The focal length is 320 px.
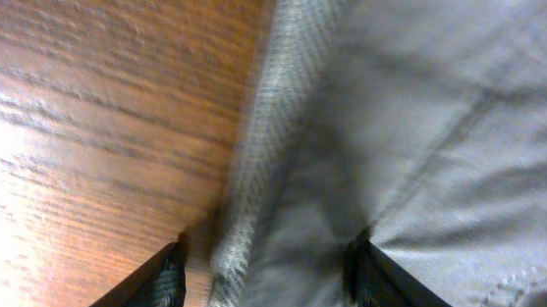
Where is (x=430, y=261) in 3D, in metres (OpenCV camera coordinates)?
(0.050, 0.034, 0.102)

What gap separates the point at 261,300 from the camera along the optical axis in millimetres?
102

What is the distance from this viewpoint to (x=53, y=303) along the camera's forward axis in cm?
10.3

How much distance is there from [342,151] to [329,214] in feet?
0.063

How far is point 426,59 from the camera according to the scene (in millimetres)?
78

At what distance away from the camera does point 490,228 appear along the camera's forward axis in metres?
0.100

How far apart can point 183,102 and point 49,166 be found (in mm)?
41

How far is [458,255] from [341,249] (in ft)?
0.129

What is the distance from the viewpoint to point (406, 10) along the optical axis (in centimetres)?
7.3

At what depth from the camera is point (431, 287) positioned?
4.23 inches

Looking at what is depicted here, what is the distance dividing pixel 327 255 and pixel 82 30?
0.089 meters

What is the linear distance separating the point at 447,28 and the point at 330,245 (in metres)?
0.066

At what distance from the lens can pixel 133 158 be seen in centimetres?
8.6

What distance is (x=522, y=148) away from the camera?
3.57 inches

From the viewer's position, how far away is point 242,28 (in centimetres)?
7.5

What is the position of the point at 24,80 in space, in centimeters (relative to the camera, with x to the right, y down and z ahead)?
(-6.1, -1.8, 7.7)

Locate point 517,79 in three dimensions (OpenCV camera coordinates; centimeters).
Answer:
(6.3, -1.9, 8.2)

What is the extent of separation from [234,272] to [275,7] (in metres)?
0.076
